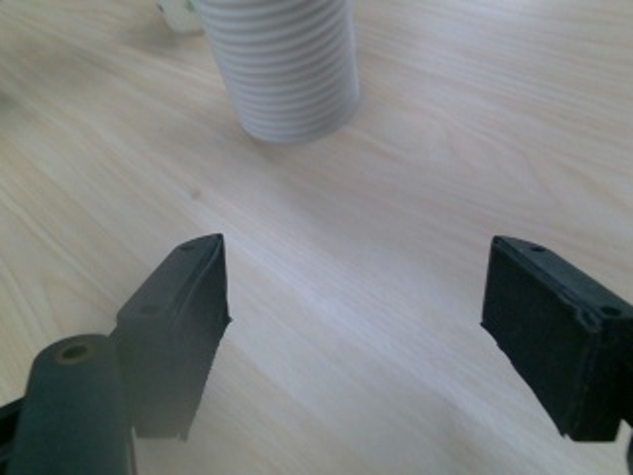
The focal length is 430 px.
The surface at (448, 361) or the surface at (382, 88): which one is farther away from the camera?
the surface at (382, 88)
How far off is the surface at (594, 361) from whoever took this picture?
6.9 cm
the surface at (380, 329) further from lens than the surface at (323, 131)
no
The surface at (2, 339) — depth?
19.2 cm
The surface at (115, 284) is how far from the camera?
19.8 cm
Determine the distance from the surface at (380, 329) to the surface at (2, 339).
16.8 cm
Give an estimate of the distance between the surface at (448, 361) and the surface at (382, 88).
16.0 cm
